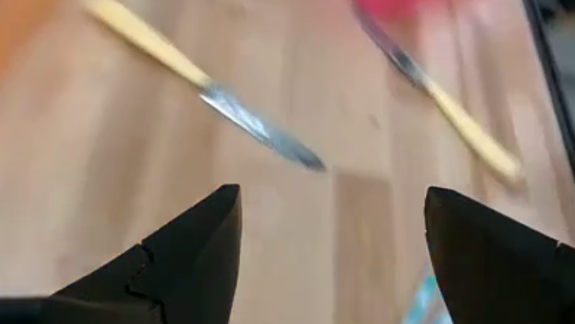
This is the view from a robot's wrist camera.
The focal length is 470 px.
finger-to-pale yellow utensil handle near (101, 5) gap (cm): 31.1
